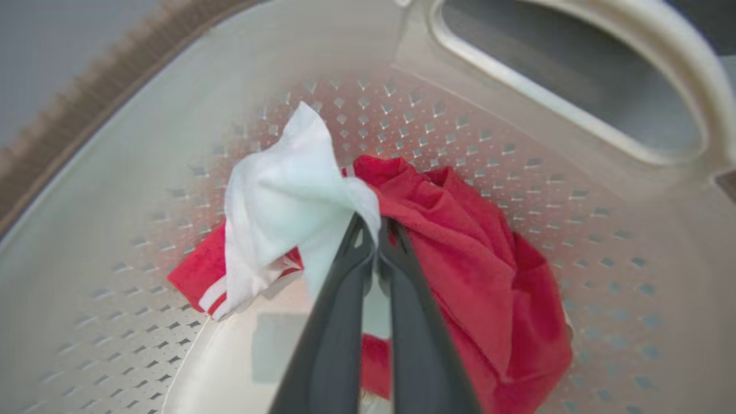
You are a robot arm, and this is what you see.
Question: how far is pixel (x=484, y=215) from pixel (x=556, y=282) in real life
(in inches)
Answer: Approx. 2.6 in

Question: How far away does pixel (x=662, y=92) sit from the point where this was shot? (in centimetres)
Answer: Approx. 27.9 cm

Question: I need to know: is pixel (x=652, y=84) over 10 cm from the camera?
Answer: Yep

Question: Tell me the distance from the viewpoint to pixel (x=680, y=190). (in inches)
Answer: Approx. 4.2 in

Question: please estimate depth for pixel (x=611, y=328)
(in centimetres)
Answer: Approx. 14.7 cm

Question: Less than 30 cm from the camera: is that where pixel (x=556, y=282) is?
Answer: Yep

